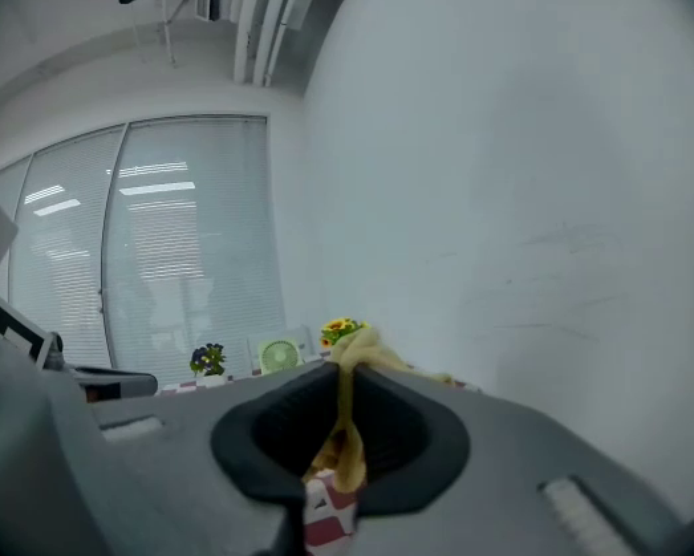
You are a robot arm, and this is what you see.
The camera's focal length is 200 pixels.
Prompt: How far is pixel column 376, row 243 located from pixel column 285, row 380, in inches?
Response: 24.3 in

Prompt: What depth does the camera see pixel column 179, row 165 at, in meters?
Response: 0.924 m

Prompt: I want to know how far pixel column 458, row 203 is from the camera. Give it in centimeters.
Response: 38.4 cm

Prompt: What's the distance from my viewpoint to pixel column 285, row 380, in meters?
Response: 0.083 m

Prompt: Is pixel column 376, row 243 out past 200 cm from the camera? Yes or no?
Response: no

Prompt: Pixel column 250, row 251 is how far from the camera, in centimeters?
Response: 108.0 cm

